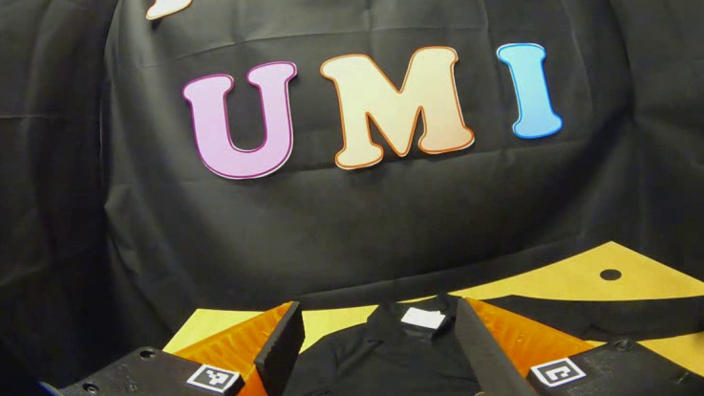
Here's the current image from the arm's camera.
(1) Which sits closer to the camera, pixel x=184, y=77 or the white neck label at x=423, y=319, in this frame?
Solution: the white neck label at x=423, y=319
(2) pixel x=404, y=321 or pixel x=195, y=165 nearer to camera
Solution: pixel x=404, y=321
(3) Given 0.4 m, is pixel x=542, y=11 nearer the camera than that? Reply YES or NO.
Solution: NO
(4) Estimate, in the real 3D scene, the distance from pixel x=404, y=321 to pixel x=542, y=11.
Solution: 1.056 m
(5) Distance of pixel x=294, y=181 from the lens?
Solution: 0.713 m
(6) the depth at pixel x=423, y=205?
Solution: 0.736 m
